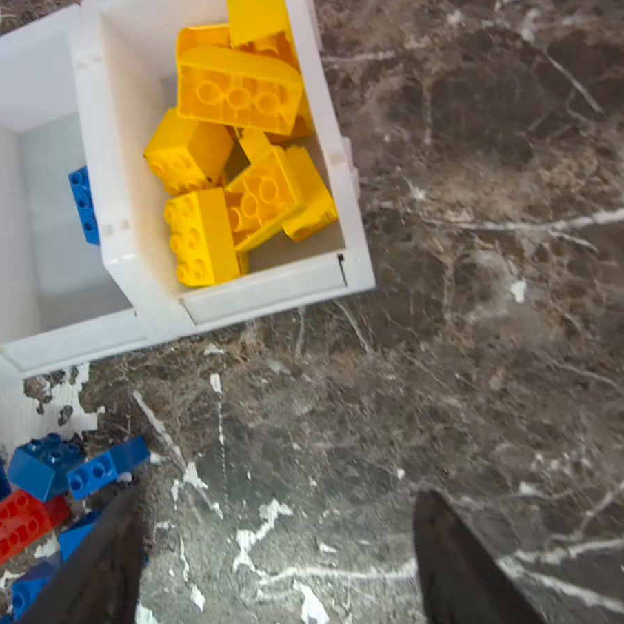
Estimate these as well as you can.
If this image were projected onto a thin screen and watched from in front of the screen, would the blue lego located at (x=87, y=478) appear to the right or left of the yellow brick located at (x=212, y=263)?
Left.
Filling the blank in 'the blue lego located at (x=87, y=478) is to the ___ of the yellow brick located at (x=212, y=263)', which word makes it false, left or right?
Right.
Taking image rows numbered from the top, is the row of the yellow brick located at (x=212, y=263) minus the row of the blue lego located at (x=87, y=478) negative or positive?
Negative.
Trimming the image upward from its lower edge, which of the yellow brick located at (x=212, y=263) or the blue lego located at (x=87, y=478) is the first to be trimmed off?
The blue lego.
